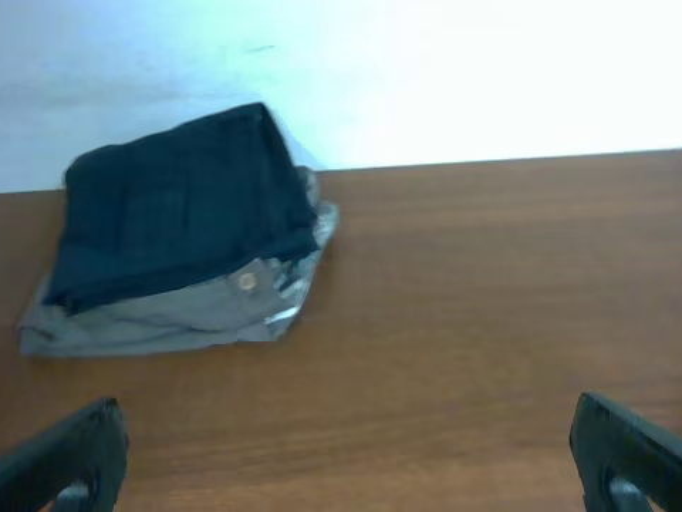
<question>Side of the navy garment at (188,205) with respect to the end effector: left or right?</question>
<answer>left</answer>
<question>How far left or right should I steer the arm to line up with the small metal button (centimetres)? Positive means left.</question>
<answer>+9.2</answer>
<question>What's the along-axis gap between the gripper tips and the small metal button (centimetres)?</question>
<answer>28.7</answer>
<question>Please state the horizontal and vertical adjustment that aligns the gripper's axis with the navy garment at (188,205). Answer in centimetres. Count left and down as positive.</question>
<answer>+17.0, +9.0</answer>
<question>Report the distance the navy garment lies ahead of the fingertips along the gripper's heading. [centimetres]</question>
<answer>37.9</answer>
